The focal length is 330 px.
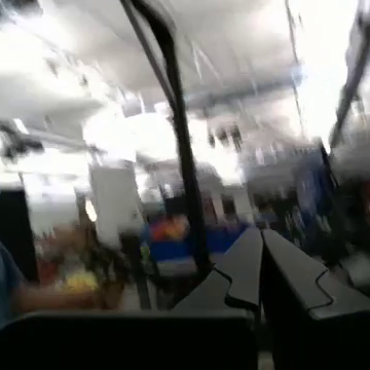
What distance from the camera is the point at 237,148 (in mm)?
4877

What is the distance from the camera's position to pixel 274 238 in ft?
0.303

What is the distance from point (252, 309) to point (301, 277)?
0.016 meters

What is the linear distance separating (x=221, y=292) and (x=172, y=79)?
957 millimetres

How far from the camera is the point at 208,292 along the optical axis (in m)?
0.064

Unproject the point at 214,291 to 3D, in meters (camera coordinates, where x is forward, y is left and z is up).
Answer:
(0.065, -0.006, -0.021)

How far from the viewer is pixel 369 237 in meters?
0.713

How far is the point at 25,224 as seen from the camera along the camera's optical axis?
87.34 inches

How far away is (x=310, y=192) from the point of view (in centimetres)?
162.0

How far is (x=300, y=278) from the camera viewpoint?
0.067 metres

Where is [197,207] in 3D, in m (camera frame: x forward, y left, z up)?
(0.967, -0.040, -0.064)

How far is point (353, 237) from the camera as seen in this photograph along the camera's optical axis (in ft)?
2.374

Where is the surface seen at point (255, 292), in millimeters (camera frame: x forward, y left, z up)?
(65, -14, -21)

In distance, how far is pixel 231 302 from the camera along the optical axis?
0.196 ft
